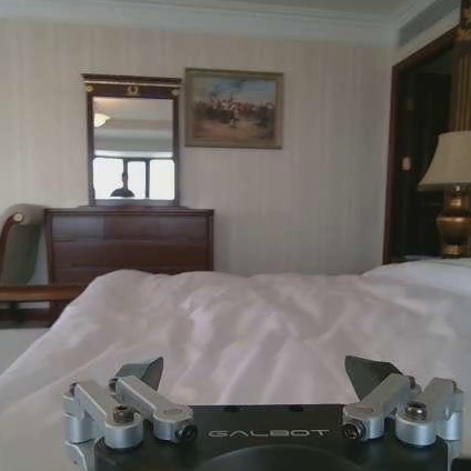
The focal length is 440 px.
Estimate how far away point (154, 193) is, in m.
3.523
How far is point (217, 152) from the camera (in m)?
3.588
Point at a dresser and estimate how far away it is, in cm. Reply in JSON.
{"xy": [92, 241], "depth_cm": 303.5}
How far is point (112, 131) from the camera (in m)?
3.401
